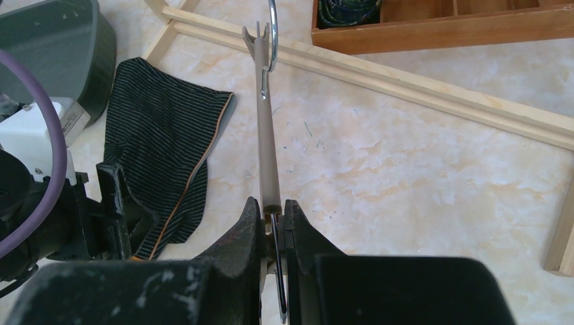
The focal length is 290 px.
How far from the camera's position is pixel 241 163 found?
399 mm

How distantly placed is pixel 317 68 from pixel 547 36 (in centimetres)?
27.8

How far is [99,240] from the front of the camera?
26.5 cm

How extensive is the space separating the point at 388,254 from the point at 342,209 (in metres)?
0.070

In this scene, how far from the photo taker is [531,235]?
297 mm

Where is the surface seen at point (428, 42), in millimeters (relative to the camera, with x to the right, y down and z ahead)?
(183, -159, 376)

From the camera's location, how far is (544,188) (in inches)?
12.09

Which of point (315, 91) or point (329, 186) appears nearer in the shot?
point (329, 186)

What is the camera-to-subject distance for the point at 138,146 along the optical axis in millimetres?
400

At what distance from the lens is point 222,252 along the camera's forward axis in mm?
80

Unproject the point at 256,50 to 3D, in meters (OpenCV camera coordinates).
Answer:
(-0.028, -0.103, 0.263)

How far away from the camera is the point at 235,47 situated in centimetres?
46.0

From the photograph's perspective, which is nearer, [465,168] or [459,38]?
[465,168]

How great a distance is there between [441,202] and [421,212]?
25 millimetres

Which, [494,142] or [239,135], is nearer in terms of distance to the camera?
[494,142]

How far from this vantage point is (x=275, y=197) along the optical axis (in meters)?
0.153

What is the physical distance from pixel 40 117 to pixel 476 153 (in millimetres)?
430

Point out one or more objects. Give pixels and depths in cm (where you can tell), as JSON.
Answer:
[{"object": "hanger bar", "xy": [266, 135]}, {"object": "underwear", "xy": [162, 149], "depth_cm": 41.1}]
